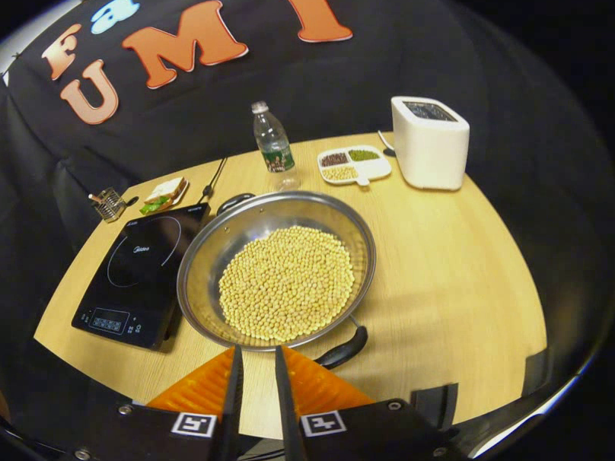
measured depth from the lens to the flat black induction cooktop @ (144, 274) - 34.1 centimeters
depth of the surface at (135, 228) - 45.1 centimeters
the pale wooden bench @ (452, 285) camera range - 29.1 centimeters
